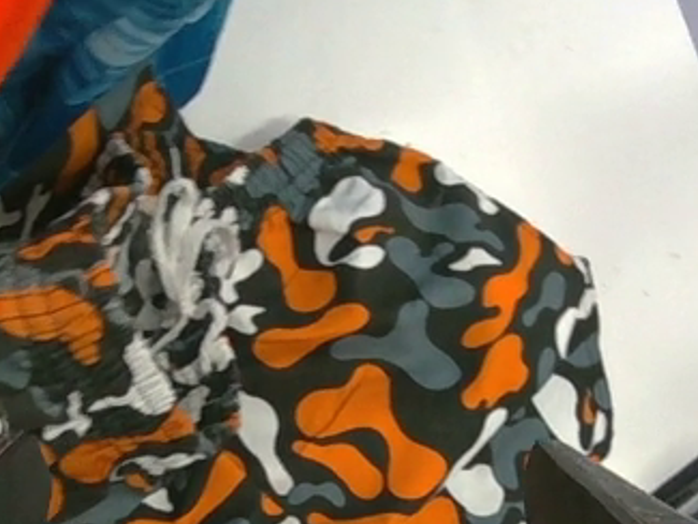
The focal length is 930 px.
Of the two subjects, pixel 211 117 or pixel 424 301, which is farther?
pixel 211 117

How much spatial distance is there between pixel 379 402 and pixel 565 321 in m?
0.101

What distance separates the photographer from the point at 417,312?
40.6cm

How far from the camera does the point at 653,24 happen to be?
2.341ft

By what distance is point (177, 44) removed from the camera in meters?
0.437

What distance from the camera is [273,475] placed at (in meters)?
0.384

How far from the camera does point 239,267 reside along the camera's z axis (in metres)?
0.414

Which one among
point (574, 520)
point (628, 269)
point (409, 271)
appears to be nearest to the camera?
point (574, 520)

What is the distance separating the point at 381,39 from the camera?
55.0 centimetres

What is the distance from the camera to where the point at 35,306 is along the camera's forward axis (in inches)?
9.42

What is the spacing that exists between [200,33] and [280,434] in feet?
0.629

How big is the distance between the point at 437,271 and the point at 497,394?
0.061 m

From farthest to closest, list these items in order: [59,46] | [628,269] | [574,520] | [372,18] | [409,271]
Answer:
[628,269] → [372,18] → [409,271] → [59,46] → [574,520]

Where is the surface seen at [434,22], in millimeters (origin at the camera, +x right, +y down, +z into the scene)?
(51, -143, 579)

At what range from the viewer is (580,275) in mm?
457

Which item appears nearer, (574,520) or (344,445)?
(574,520)

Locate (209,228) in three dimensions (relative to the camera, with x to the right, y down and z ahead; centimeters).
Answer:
(-5.7, -1.3, 37.8)

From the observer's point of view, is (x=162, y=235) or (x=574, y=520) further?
(x=162, y=235)

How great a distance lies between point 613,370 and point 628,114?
0.612 feet

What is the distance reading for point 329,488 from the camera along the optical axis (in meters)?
0.389

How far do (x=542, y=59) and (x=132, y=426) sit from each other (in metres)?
0.444

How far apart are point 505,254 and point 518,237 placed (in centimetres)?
1.6

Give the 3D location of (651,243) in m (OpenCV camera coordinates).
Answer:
(0.208, -0.011, 0.654)
